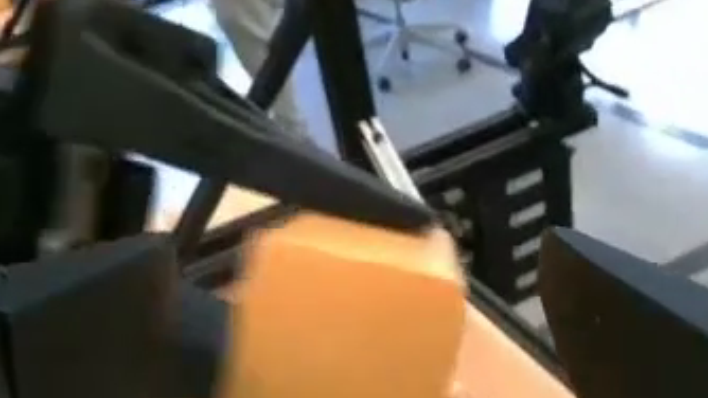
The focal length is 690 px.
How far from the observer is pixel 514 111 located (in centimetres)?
79.7

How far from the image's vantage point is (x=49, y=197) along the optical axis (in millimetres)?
144

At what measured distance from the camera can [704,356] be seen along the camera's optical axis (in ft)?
0.241

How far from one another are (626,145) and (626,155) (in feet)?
0.230

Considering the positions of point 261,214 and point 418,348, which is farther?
point 261,214

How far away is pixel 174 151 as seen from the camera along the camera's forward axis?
0.417 ft

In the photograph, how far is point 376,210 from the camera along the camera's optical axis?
0.125m

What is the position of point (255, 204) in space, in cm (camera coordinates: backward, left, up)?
(-73.4, 10.7, -0.5)

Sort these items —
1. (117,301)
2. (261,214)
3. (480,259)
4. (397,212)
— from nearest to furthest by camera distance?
(117,301) < (397,212) < (261,214) < (480,259)

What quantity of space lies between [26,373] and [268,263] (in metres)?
0.043

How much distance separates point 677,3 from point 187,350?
3793 mm

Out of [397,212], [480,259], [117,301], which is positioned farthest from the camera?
[480,259]

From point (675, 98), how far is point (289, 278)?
2824 millimetres

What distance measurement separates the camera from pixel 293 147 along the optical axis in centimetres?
12.8

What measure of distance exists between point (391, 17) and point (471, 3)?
0.572m

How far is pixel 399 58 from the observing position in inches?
139.68

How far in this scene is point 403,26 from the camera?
352.6 centimetres

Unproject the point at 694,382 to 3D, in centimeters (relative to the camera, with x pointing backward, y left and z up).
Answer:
(-7.6, -3.5, -1.9)

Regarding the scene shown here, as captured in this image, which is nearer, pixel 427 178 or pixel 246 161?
pixel 246 161

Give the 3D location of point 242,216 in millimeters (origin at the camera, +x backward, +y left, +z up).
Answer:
(-706, 116, -18)

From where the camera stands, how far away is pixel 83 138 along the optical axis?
127 mm

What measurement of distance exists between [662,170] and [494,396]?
1977 mm

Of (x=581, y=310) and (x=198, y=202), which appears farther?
(x=198, y=202)
